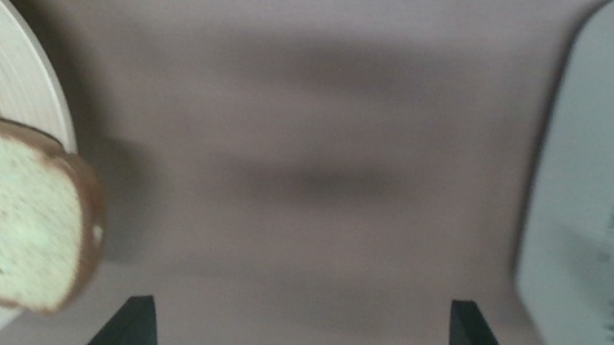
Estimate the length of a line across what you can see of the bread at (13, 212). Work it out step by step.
Actual span ~ 12.5 cm
Edge pixels: (13, 123), (13, 305)
Span in pixels = 305 - 123 = 182 px
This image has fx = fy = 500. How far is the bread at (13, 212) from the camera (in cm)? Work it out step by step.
Depth = focal length * actual span / span in pixels = 500 * 12.5 / 182 = 34.3 cm
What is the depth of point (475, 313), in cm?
13.6
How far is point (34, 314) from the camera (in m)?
0.406
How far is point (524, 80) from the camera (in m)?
0.350
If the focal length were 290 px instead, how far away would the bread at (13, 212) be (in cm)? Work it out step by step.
Depth = focal length * actual span / span in pixels = 290 * 12.5 / 182 = 19.9 cm
